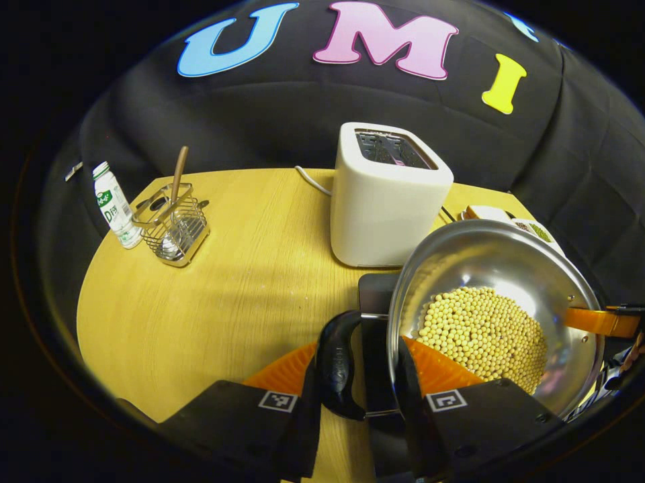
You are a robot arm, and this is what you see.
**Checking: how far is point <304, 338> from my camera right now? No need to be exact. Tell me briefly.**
From where the picture was taken, point <304, 338> is about 22 centimeters away.

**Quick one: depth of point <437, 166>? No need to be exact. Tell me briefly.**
The camera is separated from point <437, 166> by 20 centimeters.

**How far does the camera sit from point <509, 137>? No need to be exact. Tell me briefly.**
From where the picture was taken, point <509, 137> is about 45 centimeters away.

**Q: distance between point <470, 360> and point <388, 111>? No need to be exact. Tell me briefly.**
The 3D distance between point <470, 360> and point <388, 111> comes to 62 centimeters.

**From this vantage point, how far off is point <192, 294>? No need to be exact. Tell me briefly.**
The camera sees point <192, 294> at a depth of 25 centimeters.

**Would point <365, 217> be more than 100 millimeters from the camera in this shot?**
Yes

